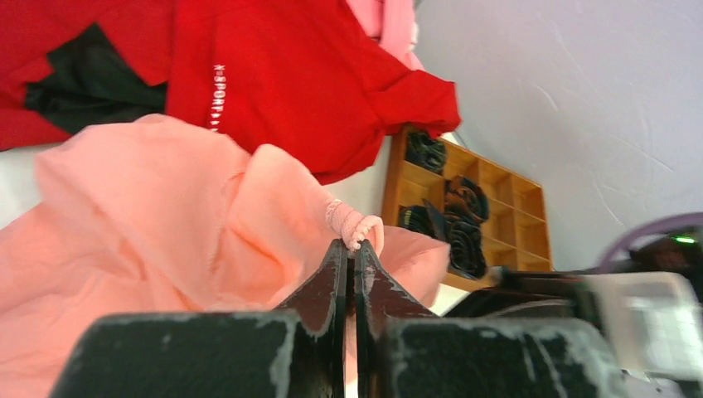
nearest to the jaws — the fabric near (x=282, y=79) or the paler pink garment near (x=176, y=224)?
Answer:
paler pink garment
